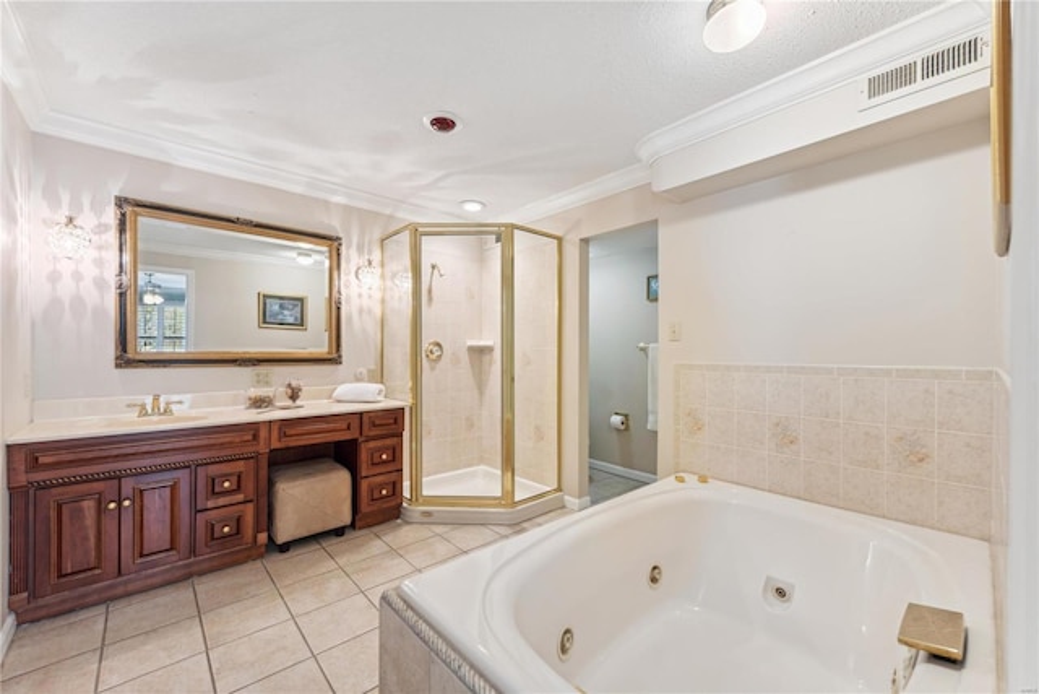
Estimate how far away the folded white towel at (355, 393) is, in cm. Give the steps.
Edge pixels: (332, 392), (385, 392)
Real size ≈ 34.6 cm
Size in pixels = 385 − 332 = 53 px
Focal length ≈ 440 px
Depth = focal length × real size ÷ size in pixels = 440 × 34.6 ÷ 53 = 287.2 cm
